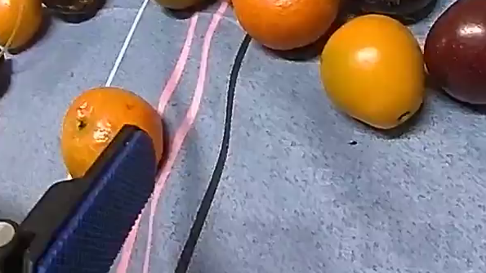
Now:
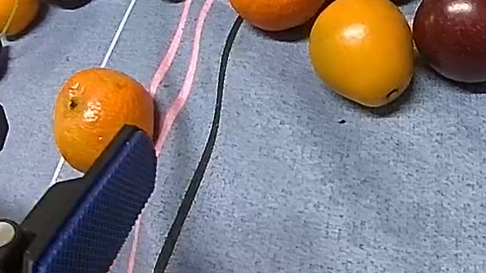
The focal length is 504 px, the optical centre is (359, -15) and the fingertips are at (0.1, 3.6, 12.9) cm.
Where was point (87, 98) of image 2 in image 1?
[96, 118]
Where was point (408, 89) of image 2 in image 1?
[419, 111]
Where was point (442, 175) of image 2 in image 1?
[453, 196]
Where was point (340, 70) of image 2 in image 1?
[352, 92]
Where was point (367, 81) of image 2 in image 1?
[379, 104]
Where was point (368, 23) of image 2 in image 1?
[380, 46]
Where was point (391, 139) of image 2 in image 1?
[402, 160]
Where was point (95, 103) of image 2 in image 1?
[105, 124]
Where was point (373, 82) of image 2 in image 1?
[384, 104]
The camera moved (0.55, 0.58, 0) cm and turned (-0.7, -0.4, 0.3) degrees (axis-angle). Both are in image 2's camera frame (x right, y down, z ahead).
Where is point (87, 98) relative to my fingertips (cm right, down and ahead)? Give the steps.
Match in image 1: (96, 118)
Lens distortion: too large to triangulate
Depth: about 16.1 cm
Right of the camera: about -9.9 cm
Down from the camera: about 4.1 cm
Offset = (right, down, depth) - fingertips = (-9.9, 4.1, 16.1) - (0.1, 3.6, 12.9) = (-10.0, 0.5, 3.2) cm
Between the fingers? no
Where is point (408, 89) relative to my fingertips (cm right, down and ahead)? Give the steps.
Match in image 1: (419, 111)
Lens distortion: small
Corrected for the turn = (419, 111) rotated by (0.7, 0.4, -0.3) degrees = (423, 104)
Disparity in x = 423 - 408 = 15 px
Pixels from centre = 423 - 359 = 64 px
Depth = (focal length * move right - pixels from centre * move ahead) / disparity = (504 * 0.55 - 64 * 0) / 15 = (277.2 - 0) / 15 = 277.2 / 15 = 18.5 cm
Right of the camera = (x - centre x) * depth / focal length = (408 - 359) * 18.5 / 504 = 1.8 cm
Down from the camera = (y - centre y) * depth / focal length = (89 - (-15)) * 18.5 / 504 = 3.8 cm
Offset = (right, down, depth) - fingertips = (1.8, 3.8, 18.5) - (0.1, 3.6, 12.9) = (1.7, 0.2, 5.6) cm
Between the fingers? no
